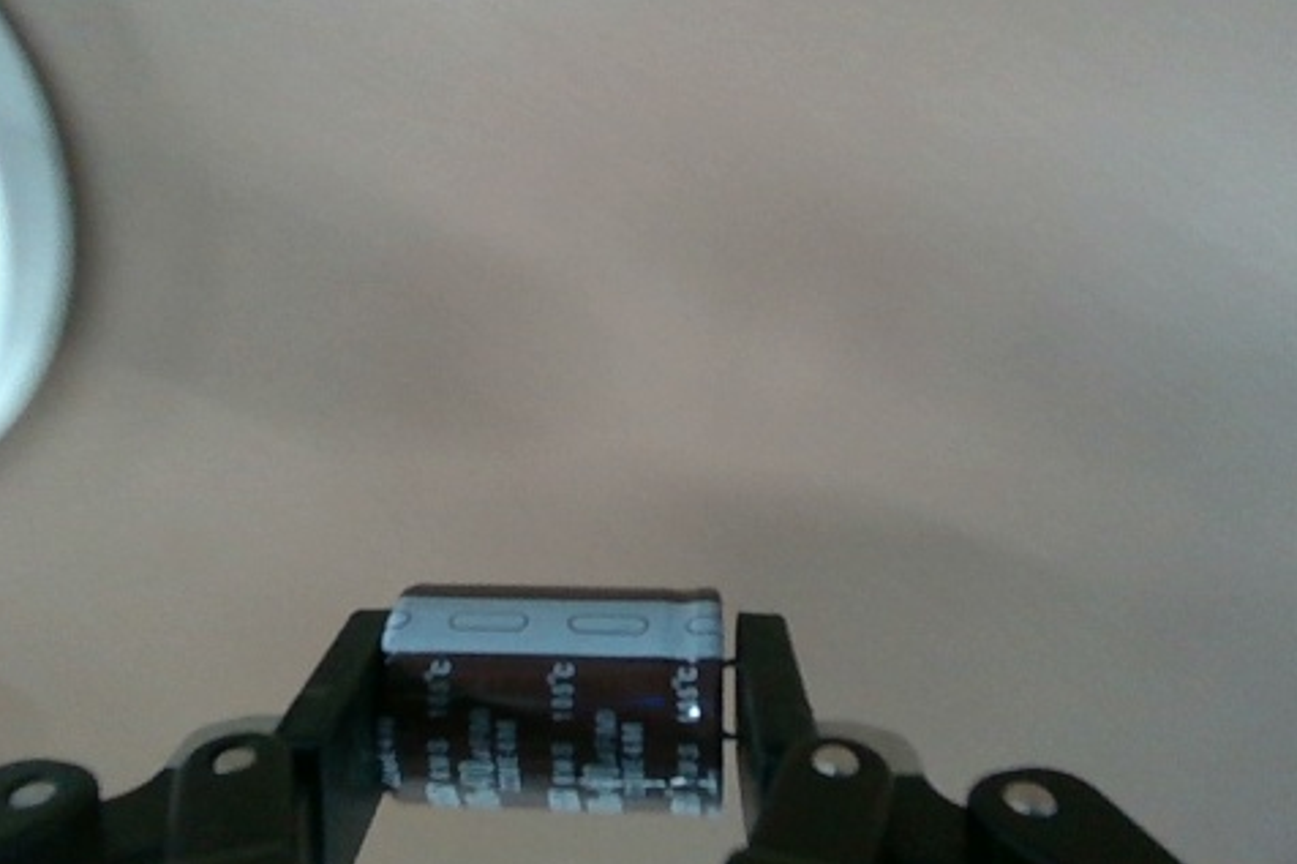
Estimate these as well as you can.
Give me the depth of the capacitor. [centimetres] A rough figure will do.
Approximately 14 centimeters.
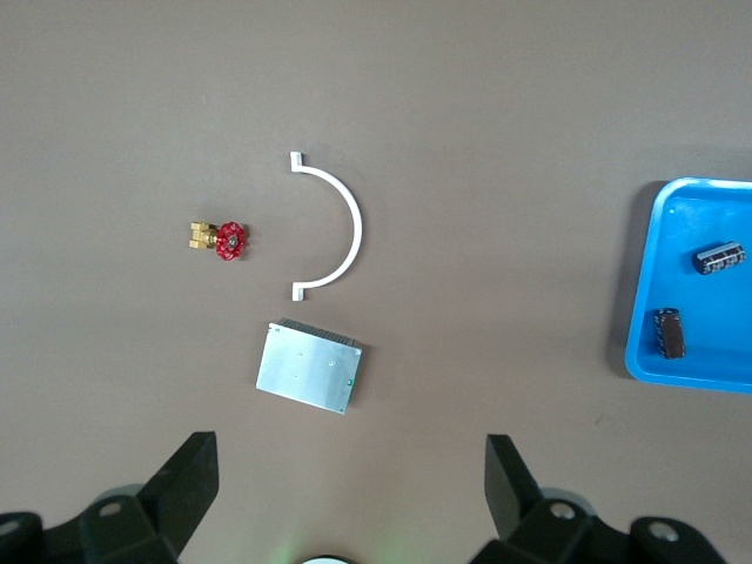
Give me the depth of the grey metal box. [centimetres] A rough figure will do.
Approximately 62 centimeters.
